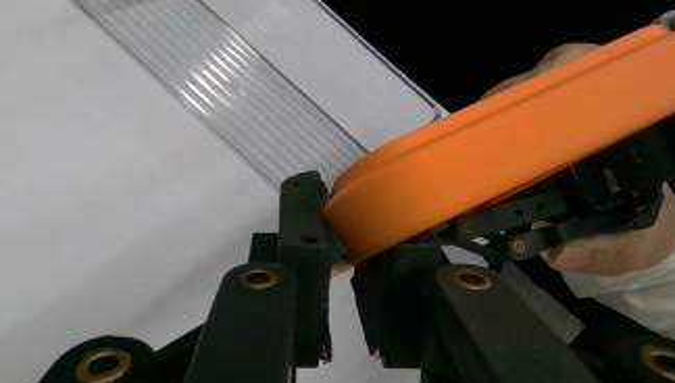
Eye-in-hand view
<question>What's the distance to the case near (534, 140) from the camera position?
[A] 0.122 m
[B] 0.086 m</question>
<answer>B</answer>
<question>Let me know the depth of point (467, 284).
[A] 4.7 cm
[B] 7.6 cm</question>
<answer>B</answer>
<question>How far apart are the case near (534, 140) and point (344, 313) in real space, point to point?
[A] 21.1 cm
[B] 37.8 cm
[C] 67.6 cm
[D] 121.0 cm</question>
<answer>A</answer>
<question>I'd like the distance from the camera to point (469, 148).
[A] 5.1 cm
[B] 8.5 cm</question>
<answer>B</answer>
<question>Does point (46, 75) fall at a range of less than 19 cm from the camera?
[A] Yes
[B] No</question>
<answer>B</answer>
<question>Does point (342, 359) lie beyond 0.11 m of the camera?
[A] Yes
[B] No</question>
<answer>A</answer>
